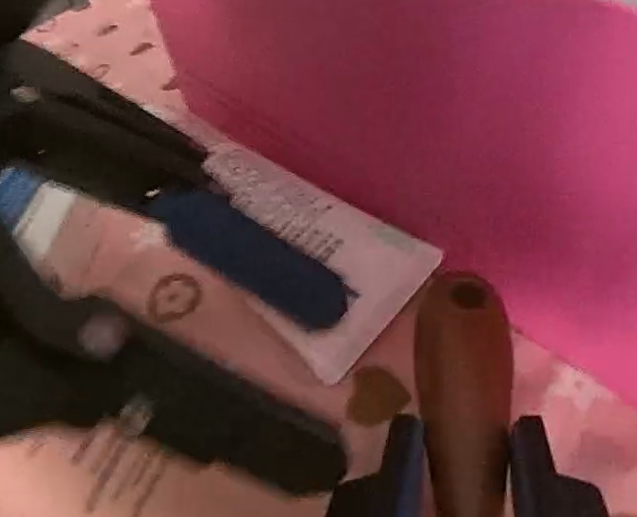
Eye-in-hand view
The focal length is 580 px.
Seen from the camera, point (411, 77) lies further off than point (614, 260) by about 20 millimetres.
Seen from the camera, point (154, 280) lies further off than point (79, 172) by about 52 millimetres.
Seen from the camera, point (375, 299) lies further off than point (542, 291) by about 30 millimetres.
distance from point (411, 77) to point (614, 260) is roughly 63 millimetres
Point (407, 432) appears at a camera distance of 106 millimetres.
